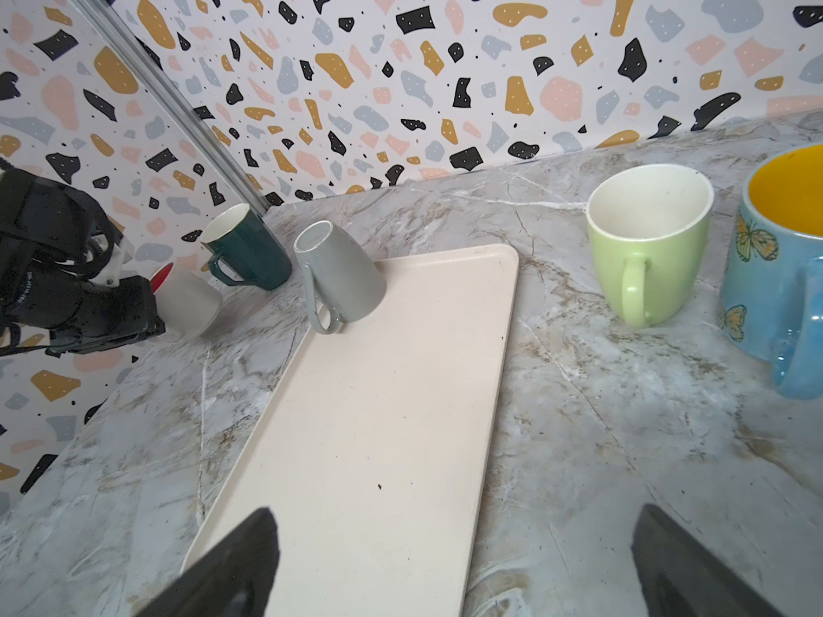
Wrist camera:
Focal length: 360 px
Query: If I slice the image with a vertical cut through the gripper, which piece, left or right, would not contain the lime-green mug @ (x=650, y=205)?
Result: left
Query: If the photo is rotated 180 degrees, on which side of the pale grey mug @ (x=342, y=275) does the lime-green mug @ (x=650, y=205) appear, right or left?
Result: left
